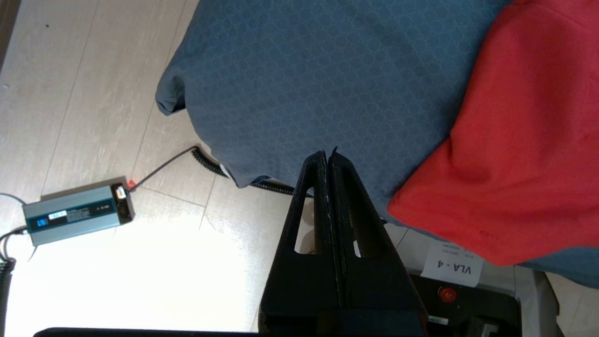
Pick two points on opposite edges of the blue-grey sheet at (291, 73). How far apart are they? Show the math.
Real span ≈ 20.0 cm
Opposite edges: (179, 47), (457, 113)
Span in the image = √((457 - 179)² + (113 - 47)²) = 286 px
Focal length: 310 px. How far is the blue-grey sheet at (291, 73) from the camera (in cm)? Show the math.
Depth = focal length · real span / span in the image = 310 · 20.0 / 286 = 21.7 cm
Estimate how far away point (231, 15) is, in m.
0.199
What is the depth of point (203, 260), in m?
0.791
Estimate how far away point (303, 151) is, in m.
0.232
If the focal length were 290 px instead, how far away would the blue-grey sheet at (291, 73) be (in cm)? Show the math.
Depth = focal length · real span / span in the image = 290 · 20.0 / 286 = 20.3 cm
